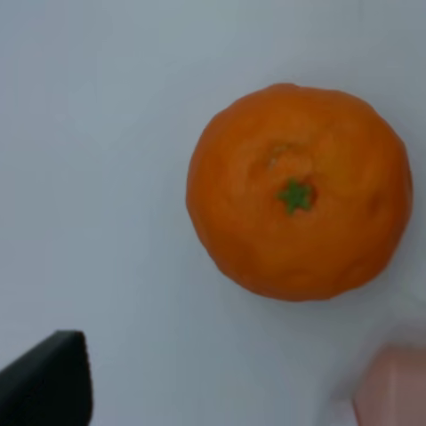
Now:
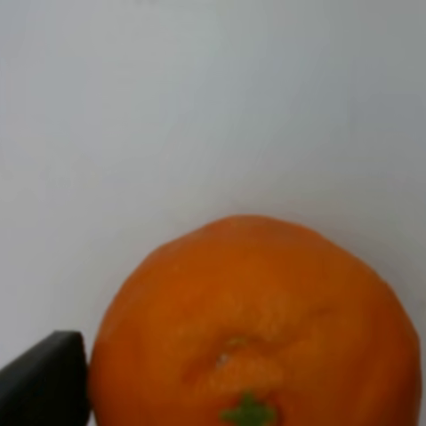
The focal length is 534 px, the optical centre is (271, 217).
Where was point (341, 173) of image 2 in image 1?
[356, 55]
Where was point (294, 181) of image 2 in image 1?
[322, 64]
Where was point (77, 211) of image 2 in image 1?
[168, 100]
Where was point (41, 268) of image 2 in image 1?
[146, 144]
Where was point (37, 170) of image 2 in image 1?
[138, 72]
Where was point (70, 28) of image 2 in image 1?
out of view
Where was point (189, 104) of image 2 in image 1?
[241, 13]
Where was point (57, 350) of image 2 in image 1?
on the gripper
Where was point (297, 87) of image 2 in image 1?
out of view
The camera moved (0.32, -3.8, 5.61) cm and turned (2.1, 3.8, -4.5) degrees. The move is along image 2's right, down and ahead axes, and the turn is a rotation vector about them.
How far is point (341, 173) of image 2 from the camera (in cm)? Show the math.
In image 1: (356, 55)
Lens distortion: small
Corrected for the turn = (356, 55) rotated by (-2.1, -3.8, 4.5) degrees = (331, 83)
Shift in y = 83 - 173 = -90 px
Pixels from centre = 83 - 217 = -134 px
Depth = (focal length · move down - pixels from centre · move ahead) / shift = (534 · (-3.8) - (-134) · 5.61) / (-90) = (-2029.2 - (-751.74)) / (-90) = -1277.46 / (-90) = 14.2 cm
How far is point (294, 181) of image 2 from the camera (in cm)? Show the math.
In image 1: (322, 64)
Lens distortion: small
Corrected for the turn = (322, 64) rotated by (-2.1, -3.8, 4.5) degrees = (297, 89)
Shift in y = 89 - 181 = -92 px
Pixels from centre = 89 - 217 = -128 px
Depth = (focal length · move down - pixels from centre · move ahead) / shift = (534 · (-3.8) - (-128) · 5.61) / (-92) = (-2029.2 - (-718.08)) / (-92) = -1311.12 / (-92) = 14.3 cm
